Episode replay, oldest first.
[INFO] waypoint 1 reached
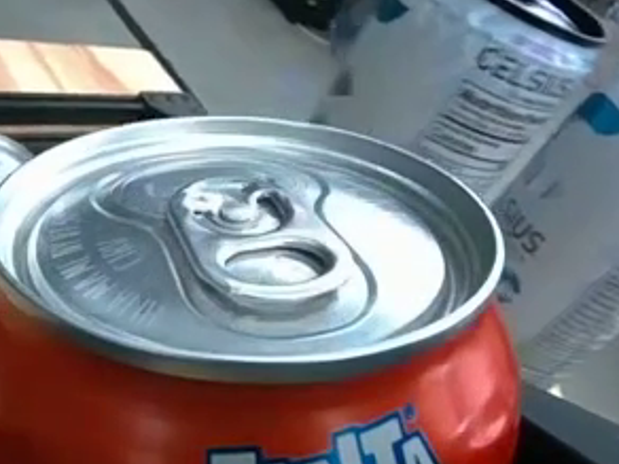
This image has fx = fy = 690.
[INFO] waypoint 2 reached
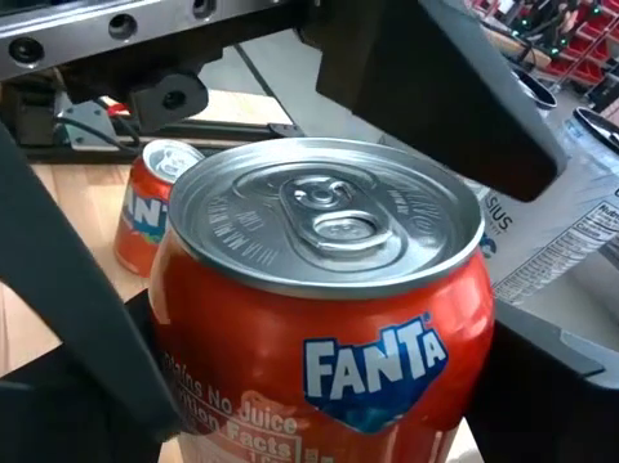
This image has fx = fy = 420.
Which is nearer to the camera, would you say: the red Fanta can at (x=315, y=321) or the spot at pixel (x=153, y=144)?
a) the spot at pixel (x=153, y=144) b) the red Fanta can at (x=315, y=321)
b)
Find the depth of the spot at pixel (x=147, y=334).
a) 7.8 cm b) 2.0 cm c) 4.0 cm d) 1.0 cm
a)
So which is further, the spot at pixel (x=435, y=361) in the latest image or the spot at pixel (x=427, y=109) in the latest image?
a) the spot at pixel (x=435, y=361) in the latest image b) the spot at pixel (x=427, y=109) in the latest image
b)
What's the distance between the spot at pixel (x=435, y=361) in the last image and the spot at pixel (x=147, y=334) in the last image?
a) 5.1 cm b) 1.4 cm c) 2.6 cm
a)
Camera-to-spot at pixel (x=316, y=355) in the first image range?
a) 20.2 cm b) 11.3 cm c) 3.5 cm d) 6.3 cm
d)
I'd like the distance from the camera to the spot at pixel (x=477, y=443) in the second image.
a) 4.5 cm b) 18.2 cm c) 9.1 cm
c)
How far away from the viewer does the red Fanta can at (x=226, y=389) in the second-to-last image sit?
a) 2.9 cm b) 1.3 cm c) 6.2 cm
c)
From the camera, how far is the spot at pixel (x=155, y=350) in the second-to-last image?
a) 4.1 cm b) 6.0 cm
b)
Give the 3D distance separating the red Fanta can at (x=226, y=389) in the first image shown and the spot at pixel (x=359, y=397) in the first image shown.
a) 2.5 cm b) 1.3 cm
b)
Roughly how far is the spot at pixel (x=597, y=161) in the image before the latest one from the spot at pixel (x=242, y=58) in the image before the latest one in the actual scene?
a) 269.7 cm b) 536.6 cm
a)
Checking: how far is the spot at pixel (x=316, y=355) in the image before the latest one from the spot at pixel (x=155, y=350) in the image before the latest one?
1.4 cm
